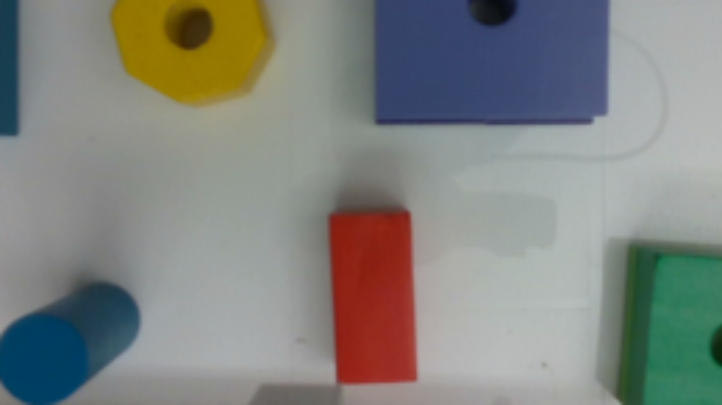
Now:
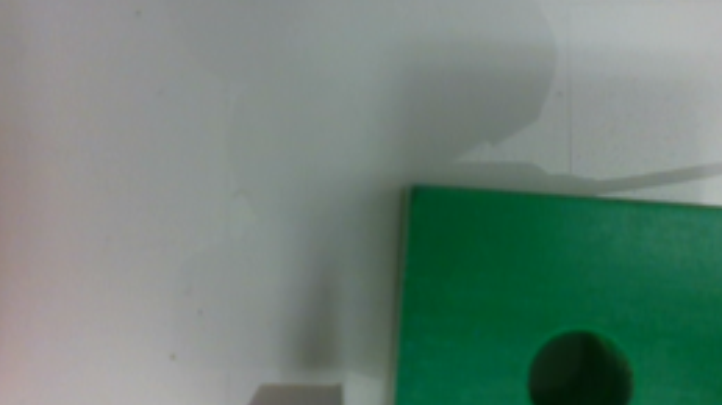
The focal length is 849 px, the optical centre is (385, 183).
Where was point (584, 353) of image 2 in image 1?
out of view
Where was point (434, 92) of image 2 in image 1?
[647, 195]
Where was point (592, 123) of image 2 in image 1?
out of view
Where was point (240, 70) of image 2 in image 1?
[546, 184]
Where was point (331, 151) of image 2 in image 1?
[593, 226]
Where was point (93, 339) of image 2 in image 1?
[470, 322]
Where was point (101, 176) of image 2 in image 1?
[475, 239]
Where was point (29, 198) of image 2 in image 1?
[438, 250]
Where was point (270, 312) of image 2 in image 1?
[561, 309]
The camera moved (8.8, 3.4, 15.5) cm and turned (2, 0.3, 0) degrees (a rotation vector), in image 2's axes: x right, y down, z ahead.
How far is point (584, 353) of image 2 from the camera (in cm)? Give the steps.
In image 1: out of view, so can't triangulate
Estimated depth ≈ 16.4 cm
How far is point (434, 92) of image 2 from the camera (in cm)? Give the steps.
In image 1: (647, 195)
Lens distortion: small
With the camera's turn undone = (647, 195) rotated by (-2, -0.3, 0) degrees = (642, 225)
Parallax in x = 642 - 434 = 208 px
Pixels from centre = 642 - 385 = 257 px
Depth = (focal length * move right - pixels from centre * move ahead) / parallax = (849 * 8.8 - 257 * 15.5) / 208 = (7471.2 - 3983.5) / 208 = 3487.7 / 208 = 16.8 cm
